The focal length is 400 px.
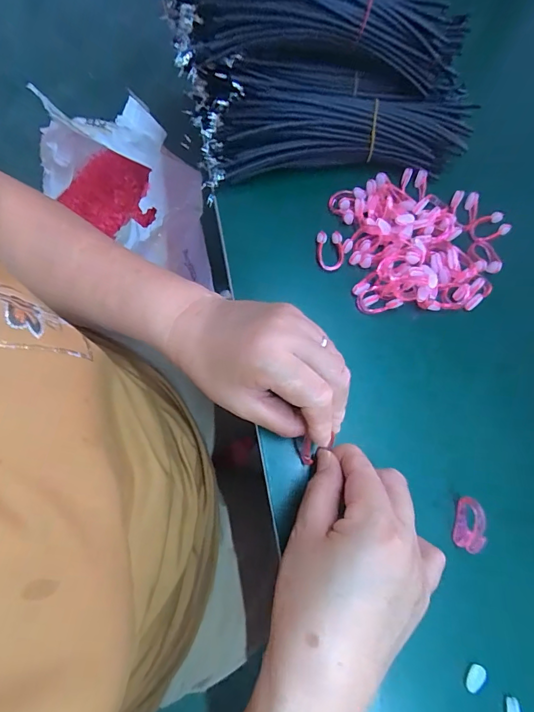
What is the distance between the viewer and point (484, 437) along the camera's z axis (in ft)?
1.002

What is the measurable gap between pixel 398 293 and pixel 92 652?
296 millimetres

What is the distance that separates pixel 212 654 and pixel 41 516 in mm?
330

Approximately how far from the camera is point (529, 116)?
0.755 metres

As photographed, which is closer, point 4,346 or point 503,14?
point 4,346

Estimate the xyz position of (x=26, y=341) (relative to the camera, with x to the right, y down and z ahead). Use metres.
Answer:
(-0.126, -0.007, 0.209)

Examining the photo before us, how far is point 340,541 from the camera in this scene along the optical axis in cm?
21.1

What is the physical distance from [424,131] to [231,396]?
299 millimetres

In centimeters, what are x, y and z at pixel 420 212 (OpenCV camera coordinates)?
(13.5, -12.6, 35.2)

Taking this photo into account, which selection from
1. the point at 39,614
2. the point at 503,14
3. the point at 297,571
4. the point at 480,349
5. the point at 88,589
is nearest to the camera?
the point at 39,614

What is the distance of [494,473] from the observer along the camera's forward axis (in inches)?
11.66

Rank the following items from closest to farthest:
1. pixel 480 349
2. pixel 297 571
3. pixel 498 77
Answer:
pixel 297 571
pixel 480 349
pixel 498 77

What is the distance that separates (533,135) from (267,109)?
0.718 m

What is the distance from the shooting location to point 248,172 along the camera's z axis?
35.5 centimetres

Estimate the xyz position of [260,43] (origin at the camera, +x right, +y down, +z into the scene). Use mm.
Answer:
(-5, -253, 324)

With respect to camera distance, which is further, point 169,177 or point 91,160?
point 91,160

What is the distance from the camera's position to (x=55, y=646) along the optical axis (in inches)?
6.48

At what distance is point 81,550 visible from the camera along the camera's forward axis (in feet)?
0.638

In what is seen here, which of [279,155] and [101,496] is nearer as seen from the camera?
[101,496]

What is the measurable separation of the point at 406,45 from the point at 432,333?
243 millimetres

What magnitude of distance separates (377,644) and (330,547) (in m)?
0.048

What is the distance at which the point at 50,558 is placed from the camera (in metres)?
0.180

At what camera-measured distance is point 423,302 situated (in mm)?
325
